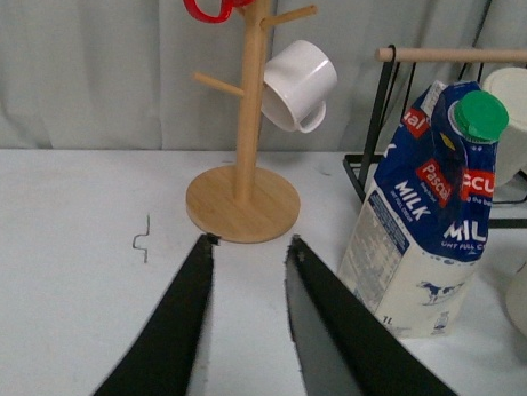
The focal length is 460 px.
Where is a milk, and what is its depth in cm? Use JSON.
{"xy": [428, 215], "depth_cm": 31.8}
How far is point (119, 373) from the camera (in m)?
0.062
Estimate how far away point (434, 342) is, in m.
0.369
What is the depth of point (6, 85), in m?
0.532
